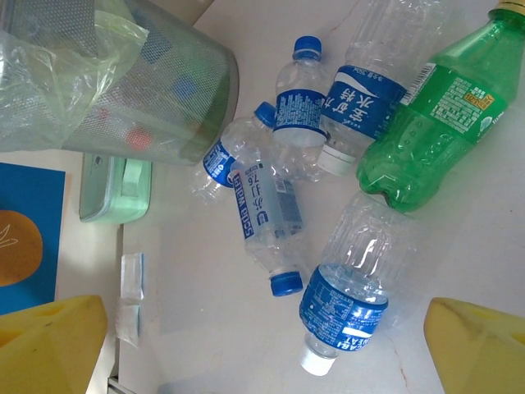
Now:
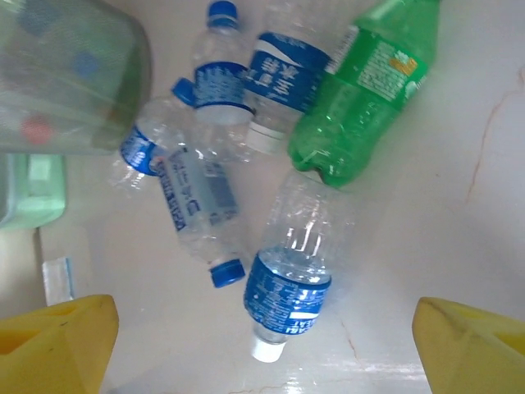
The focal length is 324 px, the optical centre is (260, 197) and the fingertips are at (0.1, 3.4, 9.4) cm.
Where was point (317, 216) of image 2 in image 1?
[380, 237]
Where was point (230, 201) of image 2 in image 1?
[297, 216]
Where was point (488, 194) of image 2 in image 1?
out of view
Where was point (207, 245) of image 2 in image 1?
[270, 254]
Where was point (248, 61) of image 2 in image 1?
[327, 91]
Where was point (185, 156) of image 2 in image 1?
[260, 171]
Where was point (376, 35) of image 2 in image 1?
[452, 71]
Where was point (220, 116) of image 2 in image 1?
[296, 137]
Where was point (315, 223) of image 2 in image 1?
[377, 244]
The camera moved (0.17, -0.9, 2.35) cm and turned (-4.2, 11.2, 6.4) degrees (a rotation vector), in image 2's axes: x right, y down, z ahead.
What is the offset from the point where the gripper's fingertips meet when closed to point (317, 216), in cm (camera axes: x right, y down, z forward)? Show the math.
Same point in image 1: (380, 237)
Lens distortion: small
Corrected for the turn = (380, 237) rotated by (4.2, -11.2, -6.4) degrees = (314, 202)
Shift in y = 202 - 216 = -14 px
Pixels from centre = 202 - 197 = 5 px
Depth = (focal length × move down - pixels from centre × move ahead) / shift = (324 × (-0.9) - 5 × 2.35) / (-14) = (-291.6 - 11.75) / (-14) = -303.35 / (-14) = 21.7 cm
Right of the camera = (x - centre x) × depth / focal length = (317 - 260) × 21.7 / 324 = 3.8 cm
Down from the camera = (y - centre y) × depth / focal length = (216 - 197) × 21.7 / 324 = 1.3 cm
Offset = (right, down, depth) - fingertips = (3.8, 1.3, 21.7) - (0.1, 3.4, 9.4) = (3.7, -2.1, 12.3) cm
Is that point where the fingertips would close? no
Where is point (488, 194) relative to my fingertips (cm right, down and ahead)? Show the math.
Same point in image 1: out of view, so can't triangulate
Depth ≈ 20.7 cm
Right of the camera ≈ 14.8 cm
Down from the camera ≈ -0.2 cm
Offset = (right, down, depth) - fingertips = (14.8, -0.2, 20.7) - (0.1, 3.4, 9.4) = (14.7, -3.6, 11.3) cm
Is that point where the fingertips would close? no
